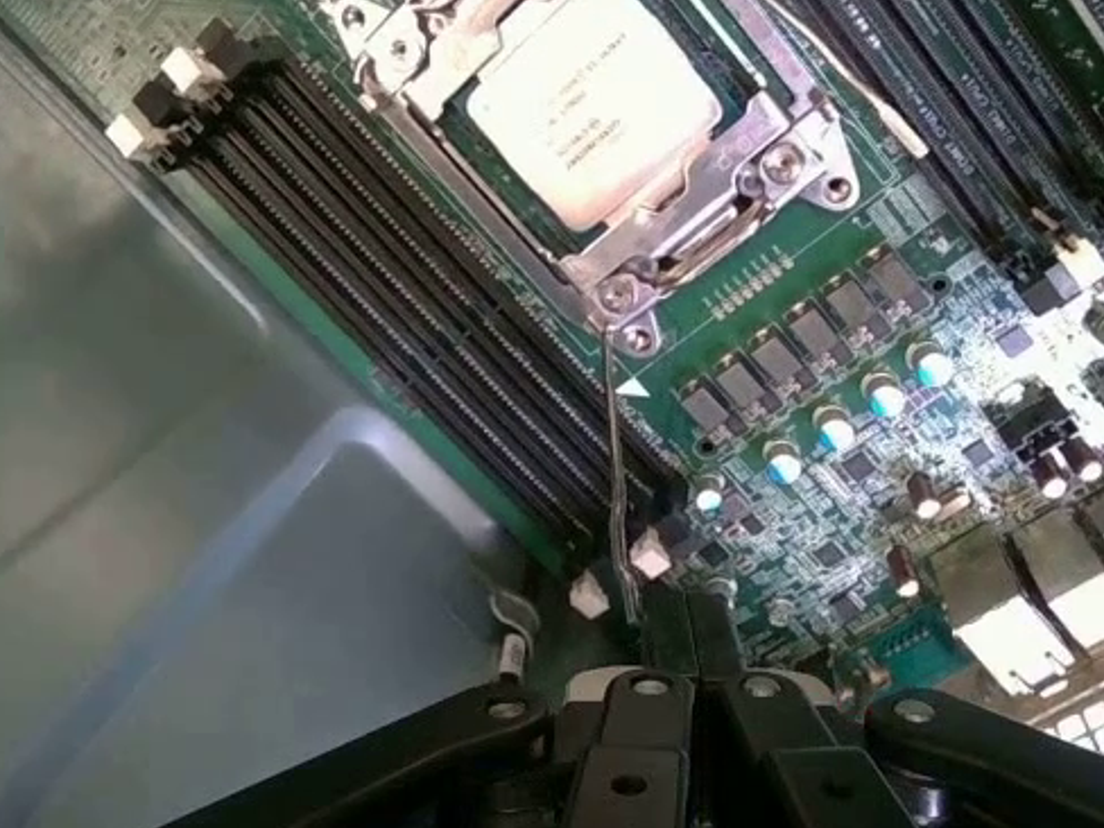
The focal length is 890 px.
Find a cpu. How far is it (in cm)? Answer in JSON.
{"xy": [589, 127], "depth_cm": 18.7}
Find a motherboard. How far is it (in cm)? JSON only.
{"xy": [890, 324], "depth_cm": 20.4}
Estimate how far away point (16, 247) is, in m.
0.17
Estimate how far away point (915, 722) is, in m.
0.10
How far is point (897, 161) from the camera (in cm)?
19.0
